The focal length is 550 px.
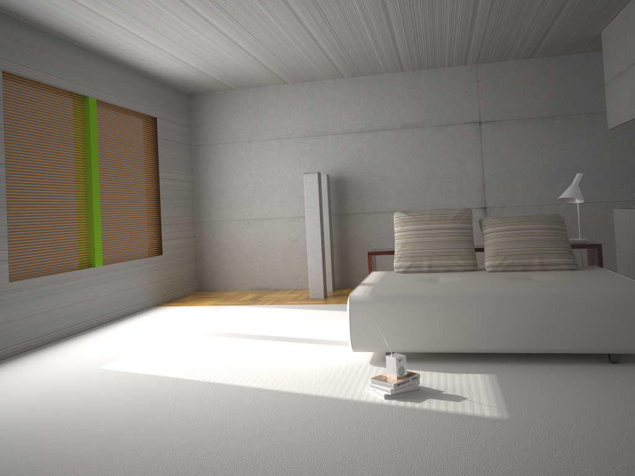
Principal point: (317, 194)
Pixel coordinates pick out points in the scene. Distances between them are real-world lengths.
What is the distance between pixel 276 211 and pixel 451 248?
3.71 meters

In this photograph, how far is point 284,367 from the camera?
4143 mm

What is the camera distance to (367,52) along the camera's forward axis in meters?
6.97

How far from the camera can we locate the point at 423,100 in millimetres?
7982

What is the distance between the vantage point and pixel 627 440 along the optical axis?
2.61 m

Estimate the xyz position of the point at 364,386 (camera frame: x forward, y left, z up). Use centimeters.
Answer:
(360, -31, -126)

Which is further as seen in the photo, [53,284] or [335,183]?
[335,183]

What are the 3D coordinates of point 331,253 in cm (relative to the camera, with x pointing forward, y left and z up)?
(792, -20, -86)

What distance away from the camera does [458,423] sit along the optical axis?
9.56ft

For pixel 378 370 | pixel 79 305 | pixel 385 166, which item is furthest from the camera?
pixel 385 166

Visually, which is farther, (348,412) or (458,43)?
(458,43)

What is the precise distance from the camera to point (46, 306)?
17.7 ft

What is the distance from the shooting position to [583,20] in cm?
614

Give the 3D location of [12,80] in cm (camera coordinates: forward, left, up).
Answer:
(542, 301, 113)

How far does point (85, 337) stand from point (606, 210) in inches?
262

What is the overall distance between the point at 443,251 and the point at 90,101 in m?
4.24

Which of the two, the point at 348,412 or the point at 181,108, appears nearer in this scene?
the point at 348,412

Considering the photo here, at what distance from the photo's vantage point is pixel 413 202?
7985 mm

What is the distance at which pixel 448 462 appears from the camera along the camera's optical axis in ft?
8.15

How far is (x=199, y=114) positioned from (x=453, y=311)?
5.96 metres

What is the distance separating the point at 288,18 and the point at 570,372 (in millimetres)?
4066

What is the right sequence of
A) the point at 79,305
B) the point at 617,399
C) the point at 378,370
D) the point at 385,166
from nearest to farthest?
the point at 617,399, the point at 378,370, the point at 79,305, the point at 385,166

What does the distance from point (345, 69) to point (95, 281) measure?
4.27 metres
